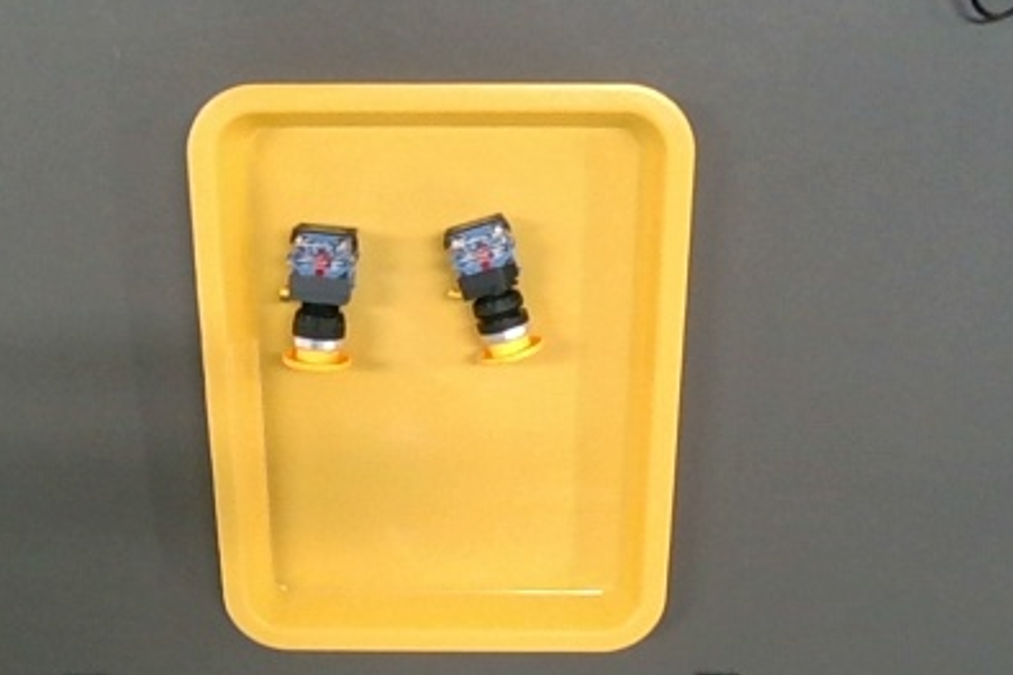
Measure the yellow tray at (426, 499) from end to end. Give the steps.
Actual span: about 33.3 cm
Edge pixels: (442, 85), (442, 648)
Span in the image = 648 - 85 = 563 px
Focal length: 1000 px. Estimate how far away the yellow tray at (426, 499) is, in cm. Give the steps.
Distance from the camera = focal length * actual span / span in the image = 1000 * 33.3 / 563 = 59.1 cm
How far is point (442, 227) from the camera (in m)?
0.56
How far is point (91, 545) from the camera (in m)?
0.62
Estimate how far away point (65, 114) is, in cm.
55.0
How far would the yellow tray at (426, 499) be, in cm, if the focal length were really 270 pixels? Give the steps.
Distance from the camera = focal length * actual span / span in the image = 270 * 33.3 / 563 = 16.0 cm
